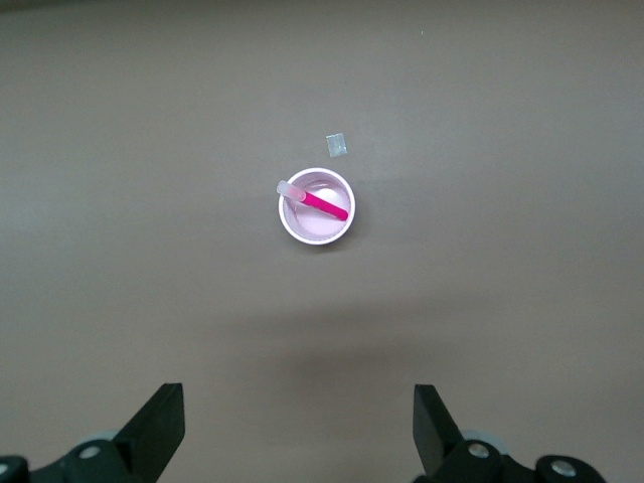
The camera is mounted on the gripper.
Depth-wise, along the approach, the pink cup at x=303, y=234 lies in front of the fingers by 334 mm.
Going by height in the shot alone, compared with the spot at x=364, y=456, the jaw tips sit higher.
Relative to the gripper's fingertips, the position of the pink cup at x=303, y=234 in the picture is higher.
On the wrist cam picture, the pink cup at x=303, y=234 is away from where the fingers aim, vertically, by 47 mm up.
